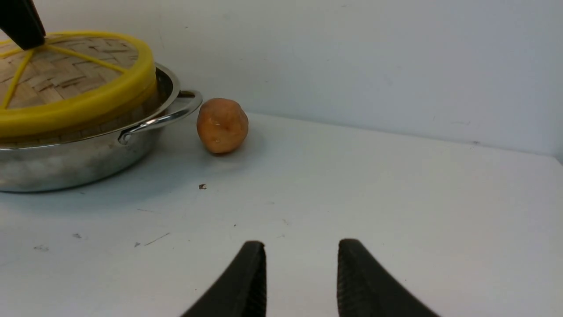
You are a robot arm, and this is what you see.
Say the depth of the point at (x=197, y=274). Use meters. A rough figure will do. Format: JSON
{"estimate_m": 0.32}
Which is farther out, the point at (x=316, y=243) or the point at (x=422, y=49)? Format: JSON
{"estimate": "point at (x=422, y=49)"}
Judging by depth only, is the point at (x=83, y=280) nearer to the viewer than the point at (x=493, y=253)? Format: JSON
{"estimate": true}
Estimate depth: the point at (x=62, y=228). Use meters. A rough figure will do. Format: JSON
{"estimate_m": 0.35}
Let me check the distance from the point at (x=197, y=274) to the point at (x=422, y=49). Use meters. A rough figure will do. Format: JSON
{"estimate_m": 0.38}
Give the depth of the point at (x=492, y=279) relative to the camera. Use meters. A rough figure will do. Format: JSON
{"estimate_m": 0.33}
